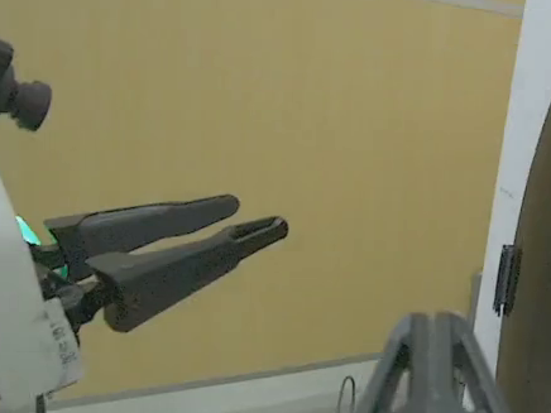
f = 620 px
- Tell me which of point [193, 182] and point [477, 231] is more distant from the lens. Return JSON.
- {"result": "point [477, 231]"}
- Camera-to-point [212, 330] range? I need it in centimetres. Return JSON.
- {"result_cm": 114.2}
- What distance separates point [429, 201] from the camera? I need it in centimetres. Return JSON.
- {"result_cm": 124.0}
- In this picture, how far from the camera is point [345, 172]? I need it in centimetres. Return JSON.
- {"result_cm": 116.6}
